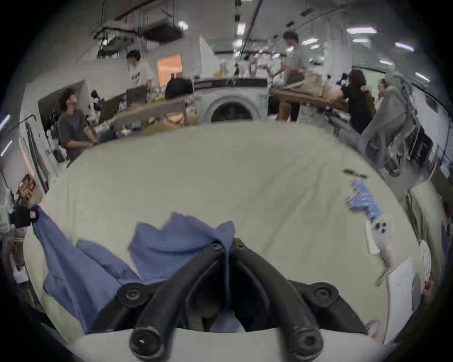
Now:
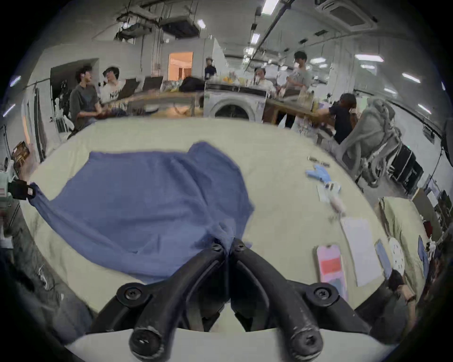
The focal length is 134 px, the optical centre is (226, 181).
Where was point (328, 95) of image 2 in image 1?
[328, 76]
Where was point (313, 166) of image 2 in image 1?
[353, 183]
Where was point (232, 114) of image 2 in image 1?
[231, 116]
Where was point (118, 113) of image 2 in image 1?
[106, 136]
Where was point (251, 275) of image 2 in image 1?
on the gripper
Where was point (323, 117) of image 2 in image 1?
[335, 101]
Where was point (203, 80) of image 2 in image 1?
[190, 79]
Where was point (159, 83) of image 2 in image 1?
[144, 93]
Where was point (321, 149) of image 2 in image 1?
[348, 147]
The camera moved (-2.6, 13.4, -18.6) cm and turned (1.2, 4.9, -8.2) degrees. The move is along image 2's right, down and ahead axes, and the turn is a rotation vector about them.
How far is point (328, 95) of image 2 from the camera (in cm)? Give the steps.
Match in image 1: (328, 76)
Lens distortion: too large to triangulate
Depth ≈ 321.0 cm
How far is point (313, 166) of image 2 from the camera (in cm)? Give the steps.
Match in image 1: (353, 183)
Lens distortion: too large to triangulate
Depth ≈ 51.1 cm
